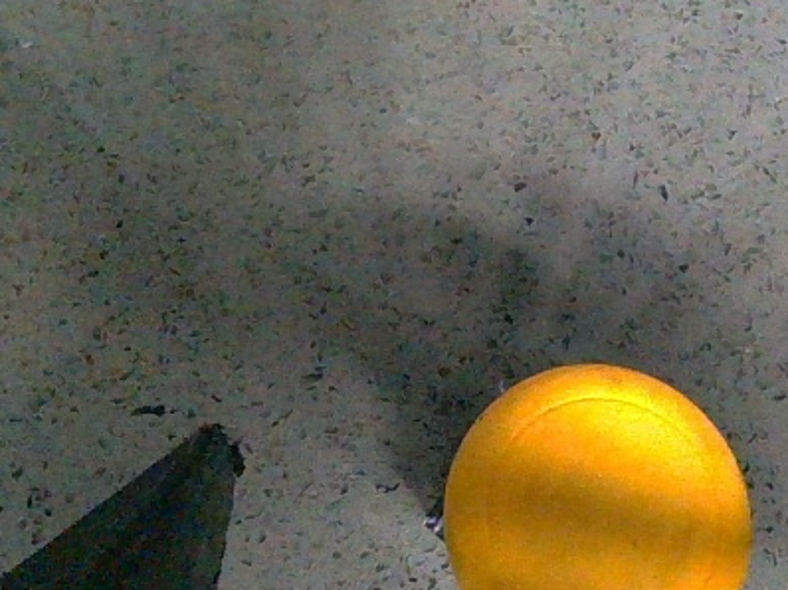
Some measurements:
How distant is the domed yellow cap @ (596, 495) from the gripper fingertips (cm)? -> approx 1.1 centimeters
